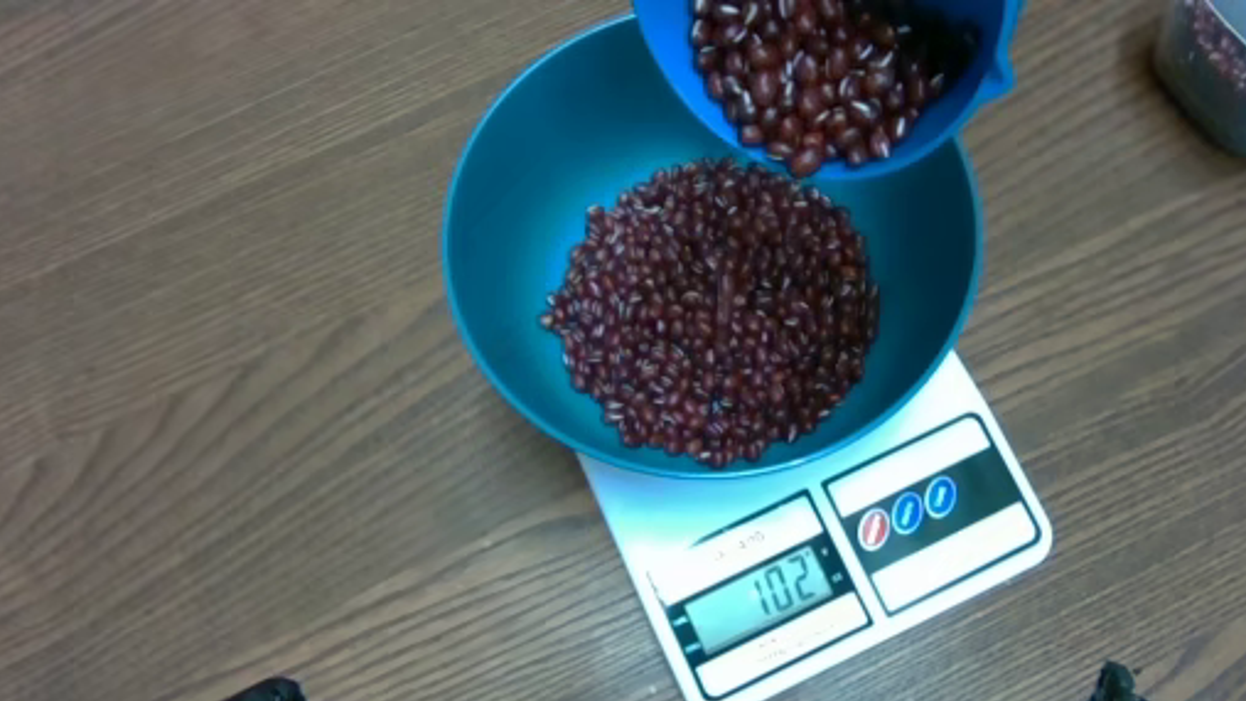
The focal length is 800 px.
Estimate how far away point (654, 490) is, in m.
0.305
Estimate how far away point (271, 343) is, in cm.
35.1
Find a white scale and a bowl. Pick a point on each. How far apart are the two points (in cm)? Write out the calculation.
White scale: at (792, 564), depth ≈ 29.8 cm
Bowl: at (586, 124), depth ≈ 29.2 cm
Offset in the image plane ≈ 17.9 cm
Depth offset = 29.8 - 29.2 = 0.6 cm
Distance = √(offset in the image plane² + depth offset²) = √(17.9² + 0.6²) = 17.9 cm
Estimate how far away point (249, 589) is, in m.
0.319
